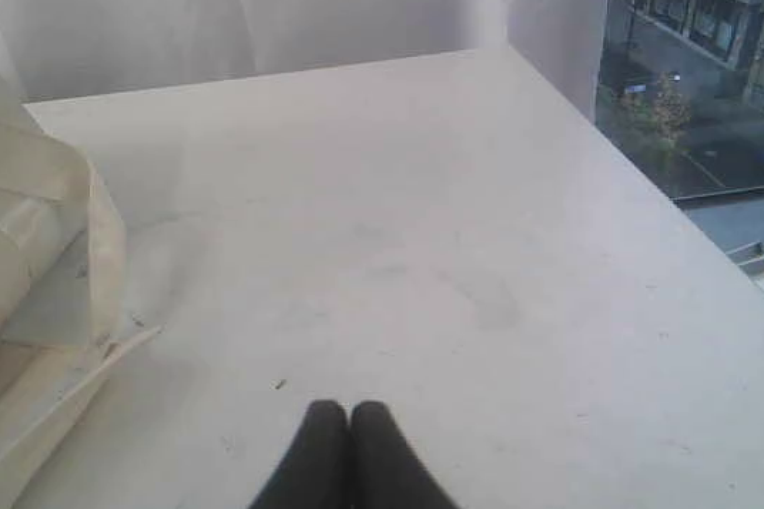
- How much distance separates the camera from the cream duffel bag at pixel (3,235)? Roughly is fine.
- Approximately 39 centimeters.
- Align with the cream duffel bag: left or right?
- Pretty sure it's left.
